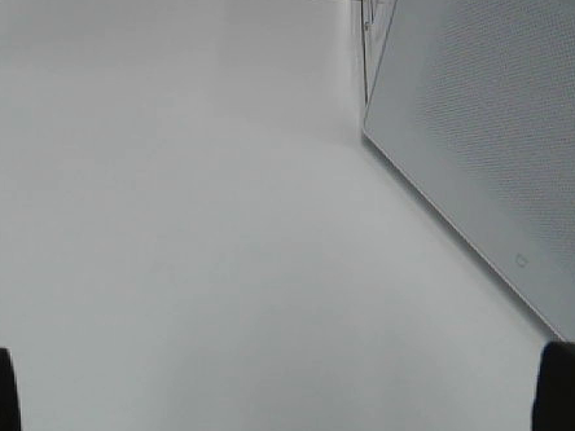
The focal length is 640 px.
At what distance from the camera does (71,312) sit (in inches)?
14.93

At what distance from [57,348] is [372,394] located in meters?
0.180

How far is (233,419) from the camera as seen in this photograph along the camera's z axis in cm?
34.4

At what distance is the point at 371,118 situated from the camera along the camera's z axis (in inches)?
20.06

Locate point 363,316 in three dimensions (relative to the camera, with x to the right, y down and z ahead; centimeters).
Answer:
(4.8, 6.4, 40.1)

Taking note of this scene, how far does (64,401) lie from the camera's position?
34.0 cm

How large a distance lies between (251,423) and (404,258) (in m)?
0.162

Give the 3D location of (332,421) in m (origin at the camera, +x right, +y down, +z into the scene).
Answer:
(0.024, 0.113, 0.350)

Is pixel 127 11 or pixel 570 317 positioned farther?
pixel 127 11

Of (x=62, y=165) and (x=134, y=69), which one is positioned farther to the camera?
(x=134, y=69)

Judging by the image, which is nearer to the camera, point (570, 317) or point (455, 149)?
point (570, 317)

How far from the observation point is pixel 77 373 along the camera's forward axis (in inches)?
13.88

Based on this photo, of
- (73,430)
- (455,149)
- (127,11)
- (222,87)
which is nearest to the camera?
(73,430)

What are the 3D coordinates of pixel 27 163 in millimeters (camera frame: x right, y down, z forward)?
(-188, -38, 464)

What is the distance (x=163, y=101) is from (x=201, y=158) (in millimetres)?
77

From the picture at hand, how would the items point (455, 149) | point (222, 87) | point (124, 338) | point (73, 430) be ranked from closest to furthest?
point (73, 430) → point (124, 338) → point (455, 149) → point (222, 87)

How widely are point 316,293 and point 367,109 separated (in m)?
0.174

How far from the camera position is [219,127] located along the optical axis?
517 mm

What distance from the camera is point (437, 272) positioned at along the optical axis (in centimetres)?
43.4

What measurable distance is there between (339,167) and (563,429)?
1.291ft

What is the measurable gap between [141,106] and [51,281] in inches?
7.31

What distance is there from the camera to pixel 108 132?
49.7 centimetres

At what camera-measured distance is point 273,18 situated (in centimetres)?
64.2
